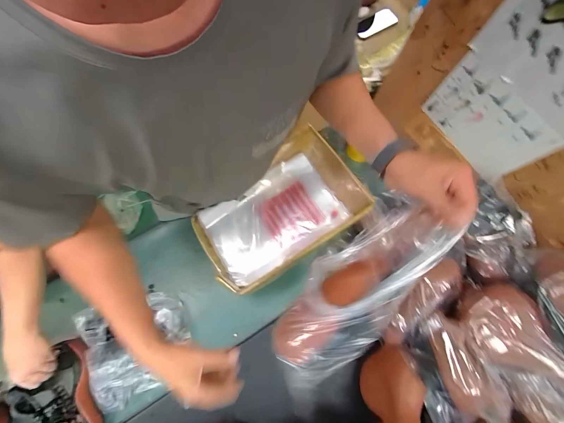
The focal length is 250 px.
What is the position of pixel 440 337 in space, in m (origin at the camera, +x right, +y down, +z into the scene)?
(0.317, 0.251, 0.498)

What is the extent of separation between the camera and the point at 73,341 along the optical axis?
0.657 meters

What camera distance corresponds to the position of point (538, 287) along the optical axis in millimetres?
546

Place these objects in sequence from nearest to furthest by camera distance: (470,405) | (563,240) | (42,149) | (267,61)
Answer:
(42,149), (267,61), (470,405), (563,240)

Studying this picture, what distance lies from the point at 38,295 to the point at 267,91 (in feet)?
2.190

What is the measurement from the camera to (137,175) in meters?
0.276

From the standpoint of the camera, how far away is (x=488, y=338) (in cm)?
56.0

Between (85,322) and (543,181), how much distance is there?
1206 mm

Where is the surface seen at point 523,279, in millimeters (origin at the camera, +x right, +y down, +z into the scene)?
(570, 161, 587)

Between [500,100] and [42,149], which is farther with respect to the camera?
[500,100]

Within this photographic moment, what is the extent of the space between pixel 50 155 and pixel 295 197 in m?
0.628

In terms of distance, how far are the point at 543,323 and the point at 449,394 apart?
280 millimetres

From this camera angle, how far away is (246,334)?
0.728 meters

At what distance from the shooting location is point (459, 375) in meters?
0.468

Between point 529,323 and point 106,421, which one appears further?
point 106,421

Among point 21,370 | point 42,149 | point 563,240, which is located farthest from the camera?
point 563,240

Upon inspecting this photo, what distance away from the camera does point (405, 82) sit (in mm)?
752

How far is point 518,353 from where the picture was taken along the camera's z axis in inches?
21.08

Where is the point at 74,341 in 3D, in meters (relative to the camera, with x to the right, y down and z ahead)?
(-0.551, 0.344, 0.658)

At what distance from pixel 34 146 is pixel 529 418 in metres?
0.909

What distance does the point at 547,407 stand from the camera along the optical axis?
0.503 meters

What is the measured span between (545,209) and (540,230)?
74 mm

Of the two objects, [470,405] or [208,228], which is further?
[208,228]
